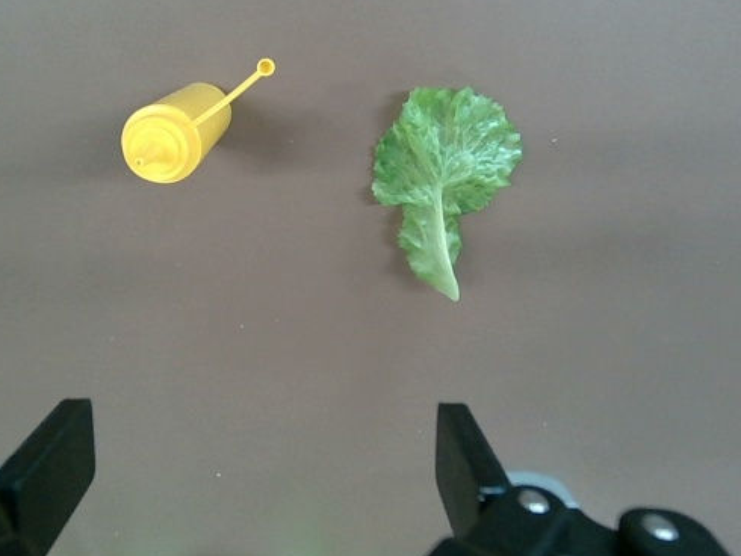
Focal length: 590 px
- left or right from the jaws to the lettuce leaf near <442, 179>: right
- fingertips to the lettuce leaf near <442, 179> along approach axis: 31.0 cm
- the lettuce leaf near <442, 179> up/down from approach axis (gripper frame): 4.4 cm up
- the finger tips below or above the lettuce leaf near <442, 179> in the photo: below
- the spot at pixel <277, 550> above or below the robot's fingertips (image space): below
